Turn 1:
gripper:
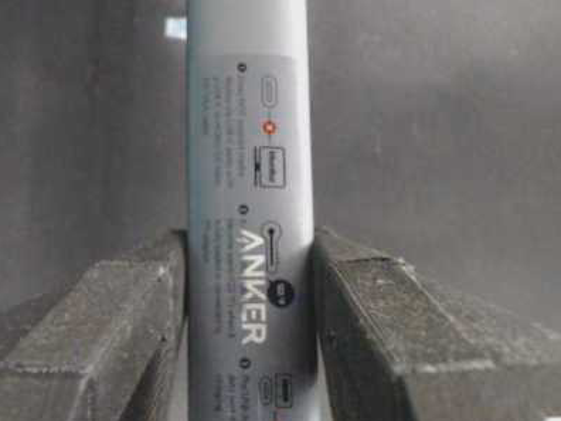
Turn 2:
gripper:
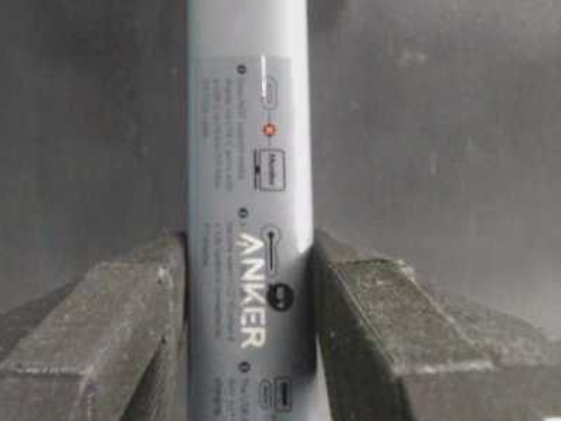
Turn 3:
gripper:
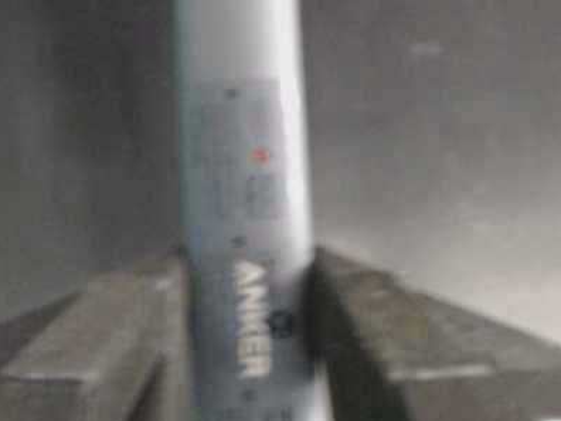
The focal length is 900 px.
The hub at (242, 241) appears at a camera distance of 15.4 cm.
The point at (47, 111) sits 22.8 cm from the camera.
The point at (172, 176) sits 22.7 cm from the camera.
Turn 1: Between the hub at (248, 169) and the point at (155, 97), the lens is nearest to the hub at (248, 169).
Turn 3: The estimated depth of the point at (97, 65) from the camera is 22.8 cm.
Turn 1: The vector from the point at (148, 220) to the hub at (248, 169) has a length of 8.8 cm.
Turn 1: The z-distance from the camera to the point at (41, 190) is 23.5 cm.
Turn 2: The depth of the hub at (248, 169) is 15.6 cm.
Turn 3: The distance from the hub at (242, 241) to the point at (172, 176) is 7.7 cm.
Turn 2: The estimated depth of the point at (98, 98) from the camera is 24.1 cm.
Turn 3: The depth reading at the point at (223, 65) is 15.5 cm.
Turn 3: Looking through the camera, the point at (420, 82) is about 22.7 cm away.
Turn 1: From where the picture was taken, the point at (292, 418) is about 15.3 cm away.
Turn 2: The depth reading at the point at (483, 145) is 24.4 cm.
